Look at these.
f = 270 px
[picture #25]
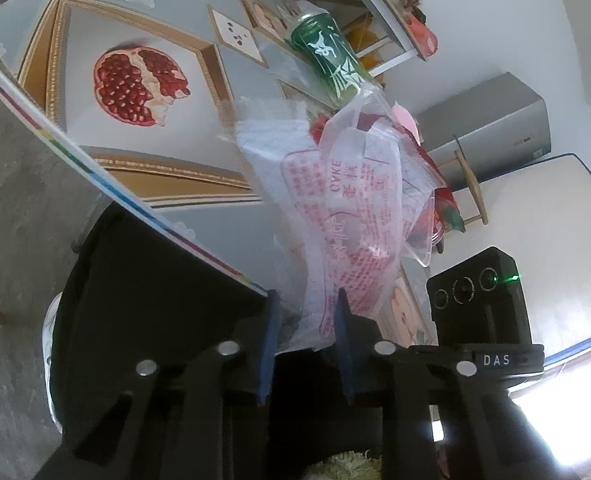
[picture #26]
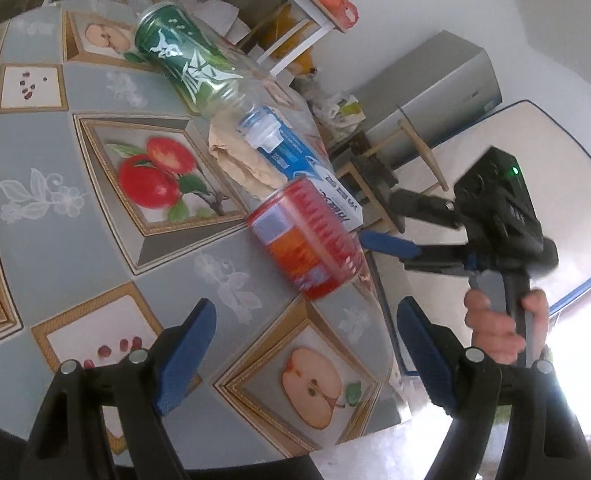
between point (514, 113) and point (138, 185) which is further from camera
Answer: point (514, 113)
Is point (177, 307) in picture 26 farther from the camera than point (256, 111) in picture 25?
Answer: no
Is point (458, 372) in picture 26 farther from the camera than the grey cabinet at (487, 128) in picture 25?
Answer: no
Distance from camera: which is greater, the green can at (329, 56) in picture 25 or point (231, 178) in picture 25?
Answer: green can at (329, 56) in picture 25
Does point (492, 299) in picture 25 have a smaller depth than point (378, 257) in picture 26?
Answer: yes
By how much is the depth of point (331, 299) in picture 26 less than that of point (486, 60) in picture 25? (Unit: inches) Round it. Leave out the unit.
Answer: 51
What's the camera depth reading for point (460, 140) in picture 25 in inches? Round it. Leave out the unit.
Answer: 67
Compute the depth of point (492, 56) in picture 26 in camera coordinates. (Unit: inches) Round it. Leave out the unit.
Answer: 65
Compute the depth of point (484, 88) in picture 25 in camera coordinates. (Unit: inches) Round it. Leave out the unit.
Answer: 66
